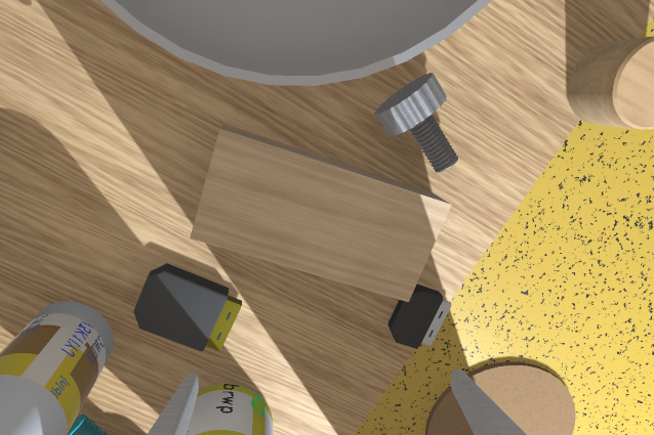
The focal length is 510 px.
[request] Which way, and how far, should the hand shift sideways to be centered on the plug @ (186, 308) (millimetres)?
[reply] 62 left
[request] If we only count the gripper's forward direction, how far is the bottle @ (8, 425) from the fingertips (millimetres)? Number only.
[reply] 7
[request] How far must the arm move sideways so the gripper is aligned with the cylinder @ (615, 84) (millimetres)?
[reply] 120 right
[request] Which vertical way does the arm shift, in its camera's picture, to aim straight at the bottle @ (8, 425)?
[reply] down
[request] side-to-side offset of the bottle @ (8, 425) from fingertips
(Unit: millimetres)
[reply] 109 left
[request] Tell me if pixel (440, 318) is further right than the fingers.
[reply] Yes
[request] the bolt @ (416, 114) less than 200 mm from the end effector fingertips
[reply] Yes
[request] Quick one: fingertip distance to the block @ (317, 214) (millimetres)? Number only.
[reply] 86
